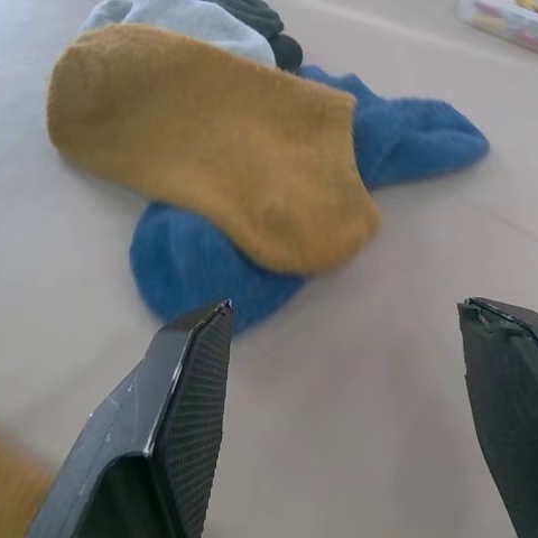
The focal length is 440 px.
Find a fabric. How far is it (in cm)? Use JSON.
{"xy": [234, 140], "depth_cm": 19.9}
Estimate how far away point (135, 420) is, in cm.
6.1
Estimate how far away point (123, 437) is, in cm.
5.9
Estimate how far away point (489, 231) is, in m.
0.219
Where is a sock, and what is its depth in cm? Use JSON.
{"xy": [286, 49], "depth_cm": 25.0}
